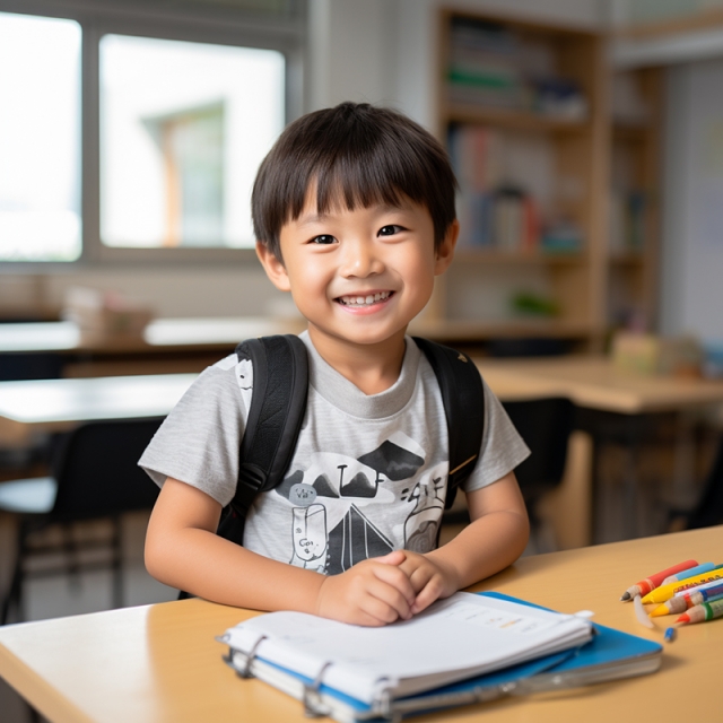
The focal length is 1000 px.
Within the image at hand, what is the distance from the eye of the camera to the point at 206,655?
761mm

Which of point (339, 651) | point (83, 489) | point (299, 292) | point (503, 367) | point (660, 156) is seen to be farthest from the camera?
point (660, 156)

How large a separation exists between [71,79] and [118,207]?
2.02ft

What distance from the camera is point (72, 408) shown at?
2256 millimetres

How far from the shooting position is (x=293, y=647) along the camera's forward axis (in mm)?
703

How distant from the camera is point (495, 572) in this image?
101cm

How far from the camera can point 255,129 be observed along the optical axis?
520cm

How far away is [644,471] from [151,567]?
4.65m

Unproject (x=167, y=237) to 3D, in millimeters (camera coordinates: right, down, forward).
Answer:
(-966, -617, 4988)

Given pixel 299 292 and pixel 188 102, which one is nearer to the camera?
pixel 299 292

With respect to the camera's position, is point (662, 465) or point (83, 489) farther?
point (662, 465)

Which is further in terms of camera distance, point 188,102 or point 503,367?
point 188,102

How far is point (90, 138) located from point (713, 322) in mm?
3611

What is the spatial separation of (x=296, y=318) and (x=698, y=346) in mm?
1594

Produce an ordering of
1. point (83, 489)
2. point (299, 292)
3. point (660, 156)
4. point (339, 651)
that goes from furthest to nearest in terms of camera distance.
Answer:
point (660, 156) > point (83, 489) > point (299, 292) > point (339, 651)

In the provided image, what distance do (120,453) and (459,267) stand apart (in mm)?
3672

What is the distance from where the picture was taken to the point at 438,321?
5215 mm

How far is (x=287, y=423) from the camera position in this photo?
104 cm

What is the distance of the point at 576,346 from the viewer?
18.6 feet

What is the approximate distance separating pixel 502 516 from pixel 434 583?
0.27 meters

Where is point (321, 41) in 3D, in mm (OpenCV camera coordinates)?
(-204, -1626, 5078)

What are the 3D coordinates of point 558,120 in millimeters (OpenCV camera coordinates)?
(1084, -1326, 5500)

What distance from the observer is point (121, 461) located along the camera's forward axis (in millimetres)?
2051
